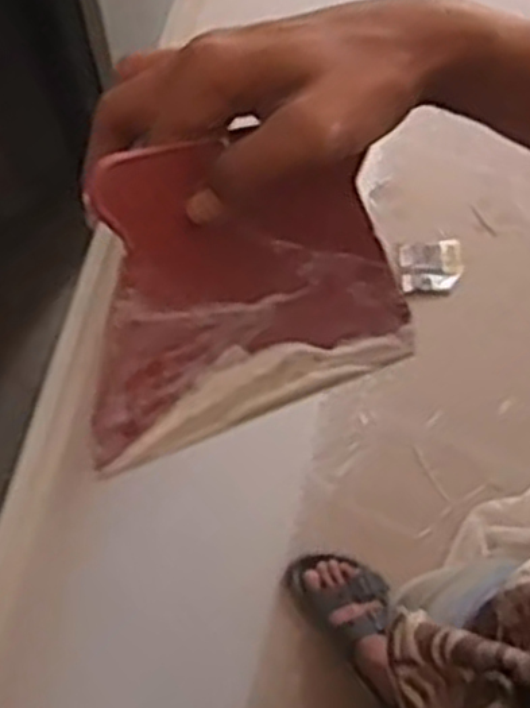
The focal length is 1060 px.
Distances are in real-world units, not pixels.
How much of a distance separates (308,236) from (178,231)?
0.227 ft

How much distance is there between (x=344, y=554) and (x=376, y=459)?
14.8cm

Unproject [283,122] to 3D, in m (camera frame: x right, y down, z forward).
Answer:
(0.007, -0.083, 0.375)

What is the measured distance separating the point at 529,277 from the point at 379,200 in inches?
10.35

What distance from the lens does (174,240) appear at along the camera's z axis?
0.407 m

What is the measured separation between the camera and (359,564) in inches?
60.99

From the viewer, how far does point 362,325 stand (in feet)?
1.575

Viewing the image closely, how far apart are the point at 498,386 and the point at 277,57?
1.329m

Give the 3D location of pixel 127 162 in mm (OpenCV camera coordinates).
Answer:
(-51, -72, 389)

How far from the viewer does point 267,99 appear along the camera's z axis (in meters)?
0.393

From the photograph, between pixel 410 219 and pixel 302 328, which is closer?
pixel 302 328

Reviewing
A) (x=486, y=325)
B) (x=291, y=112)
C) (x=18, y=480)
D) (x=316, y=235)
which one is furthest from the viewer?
(x=486, y=325)

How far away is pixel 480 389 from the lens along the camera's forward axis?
166.6 cm

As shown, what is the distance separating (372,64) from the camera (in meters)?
0.379

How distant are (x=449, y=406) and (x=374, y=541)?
0.260 m

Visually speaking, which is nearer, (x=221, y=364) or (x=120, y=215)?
(x=120, y=215)

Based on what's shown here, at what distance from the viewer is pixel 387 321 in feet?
1.602

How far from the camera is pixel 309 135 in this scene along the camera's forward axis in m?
0.377

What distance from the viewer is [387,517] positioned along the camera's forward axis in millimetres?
1588

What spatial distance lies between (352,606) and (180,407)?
3.602ft

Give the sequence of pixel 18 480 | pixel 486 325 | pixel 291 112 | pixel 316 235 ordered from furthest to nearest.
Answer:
pixel 486 325 > pixel 316 235 > pixel 18 480 > pixel 291 112

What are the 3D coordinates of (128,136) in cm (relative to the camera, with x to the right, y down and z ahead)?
(-5.6, -8.9, 42.6)

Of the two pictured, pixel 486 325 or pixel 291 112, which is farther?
pixel 486 325
